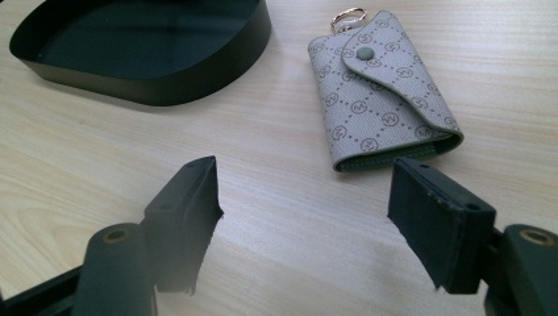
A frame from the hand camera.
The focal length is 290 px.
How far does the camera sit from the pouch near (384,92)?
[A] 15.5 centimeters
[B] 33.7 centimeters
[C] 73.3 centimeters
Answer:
[A]
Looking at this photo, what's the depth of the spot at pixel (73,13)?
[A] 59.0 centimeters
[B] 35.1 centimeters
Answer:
[B]
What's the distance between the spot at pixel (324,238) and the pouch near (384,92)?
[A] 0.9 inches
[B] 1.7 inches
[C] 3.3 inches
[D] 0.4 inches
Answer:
[C]
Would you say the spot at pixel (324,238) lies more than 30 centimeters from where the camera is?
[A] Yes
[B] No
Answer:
[B]
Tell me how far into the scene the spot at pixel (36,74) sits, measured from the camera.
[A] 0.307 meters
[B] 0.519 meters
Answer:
[A]
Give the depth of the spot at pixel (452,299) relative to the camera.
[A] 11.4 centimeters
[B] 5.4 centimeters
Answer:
[A]
